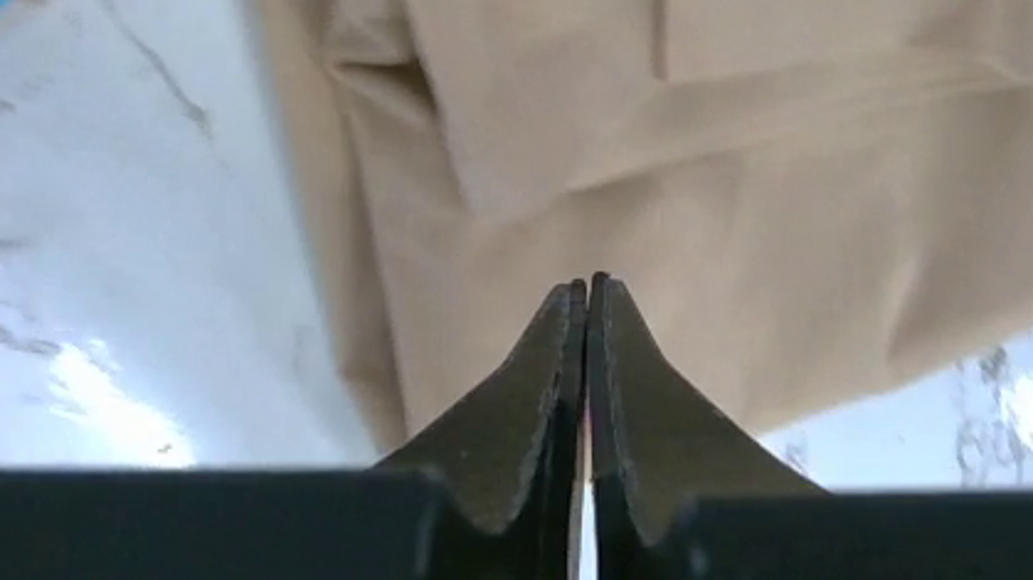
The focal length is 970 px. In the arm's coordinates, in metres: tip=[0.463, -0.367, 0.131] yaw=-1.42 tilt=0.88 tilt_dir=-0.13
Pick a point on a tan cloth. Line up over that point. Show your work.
Tan cloth: at (755, 67)
Spot straight below the gripper: (469, 236)
Gap right in the picture ≈ 0.074 m
Gap up in the picture ≈ 0.041 m
Picture right, in the arm's axes = (cos(yaw), sin(yaw)) = (cos(-1.42), sin(-1.42)) = (0.150, -0.989)
Picture up, in the arm's axes = (-sin(yaw), cos(yaw)) = (0.989, 0.150)
Move = gap right × picture right + gap up × picture up = 0.074 × (0.150, -0.989) + 0.041 × (0.989, 0.150) = (0.052, -0.067) m
Goal = tip + move = (0.463, -0.367) + (0.052, -0.067) = (0.515, -0.434) m
Length of the move = √(0.052² + (-0.067)²) = 0.085 m
Lined up to begin with (within 0.02 m)? 0.085 ≥ 0.02, so no
